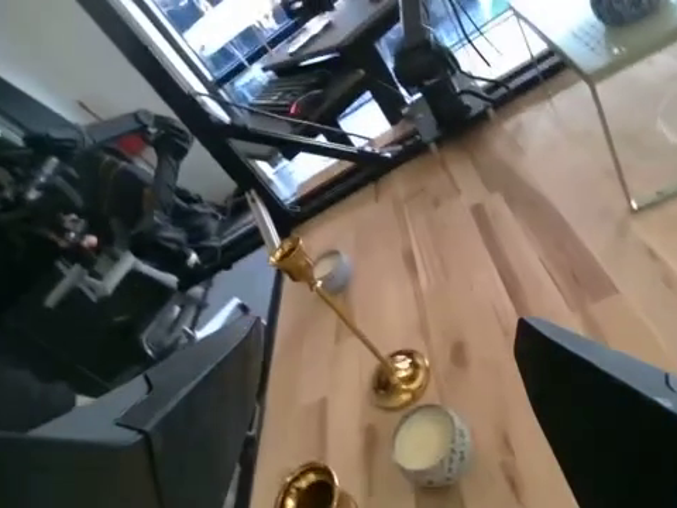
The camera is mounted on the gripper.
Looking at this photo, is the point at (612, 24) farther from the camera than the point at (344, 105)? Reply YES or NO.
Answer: NO
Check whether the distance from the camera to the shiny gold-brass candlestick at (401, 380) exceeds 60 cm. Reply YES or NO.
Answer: NO
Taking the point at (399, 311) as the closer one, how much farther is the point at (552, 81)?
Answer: About 17.4 cm
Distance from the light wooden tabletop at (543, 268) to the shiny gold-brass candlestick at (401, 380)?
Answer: About 18.3 cm
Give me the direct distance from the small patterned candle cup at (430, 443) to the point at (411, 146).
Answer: About 55.9 cm
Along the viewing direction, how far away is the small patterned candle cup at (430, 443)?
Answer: About 35.9 cm
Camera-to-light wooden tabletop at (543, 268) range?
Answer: About 45.7 cm
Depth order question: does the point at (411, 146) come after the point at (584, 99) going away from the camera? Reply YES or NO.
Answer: YES
